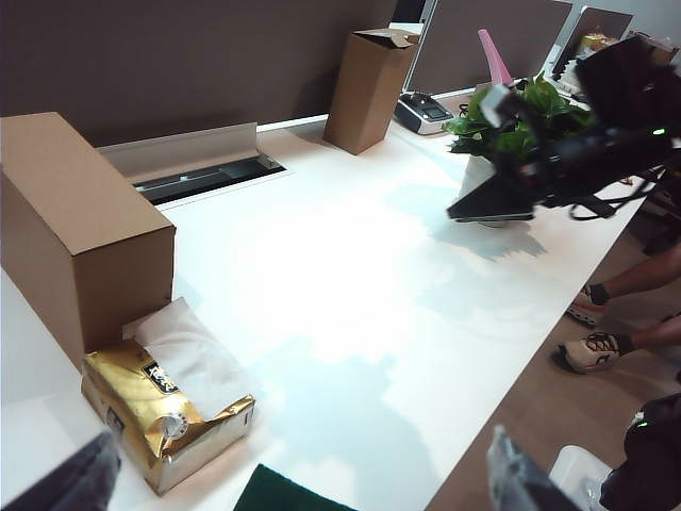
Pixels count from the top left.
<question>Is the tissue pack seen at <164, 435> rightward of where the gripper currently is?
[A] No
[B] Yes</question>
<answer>A</answer>
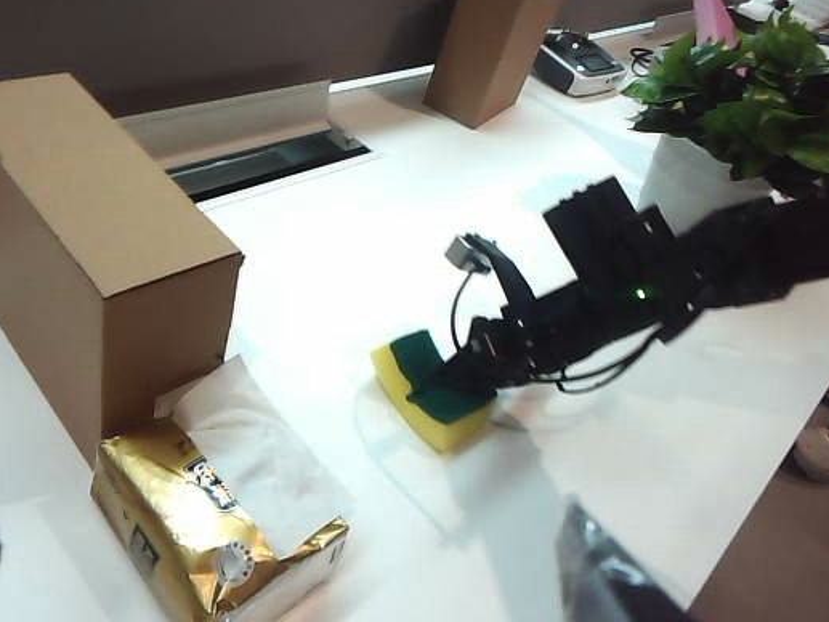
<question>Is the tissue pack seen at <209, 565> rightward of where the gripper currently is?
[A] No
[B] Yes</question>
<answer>A</answer>
